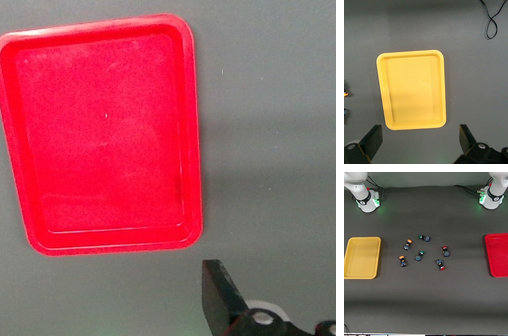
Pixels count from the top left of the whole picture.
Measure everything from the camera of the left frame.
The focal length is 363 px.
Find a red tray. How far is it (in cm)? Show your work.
Pixel: (100, 135)
Endpoints: (90, 23), (107, 252)
Size in pixels = √((107 − 90)² + (252 − 23)²) = 230 px
Physical size ≈ 33.2 cm
Depth = focal length × physical size ÷ size in pixels = 363 × 33.2 ÷ 230 = 52.4 cm
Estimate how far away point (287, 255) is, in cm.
56.0
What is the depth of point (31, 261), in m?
0.59
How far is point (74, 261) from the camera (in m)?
0.59
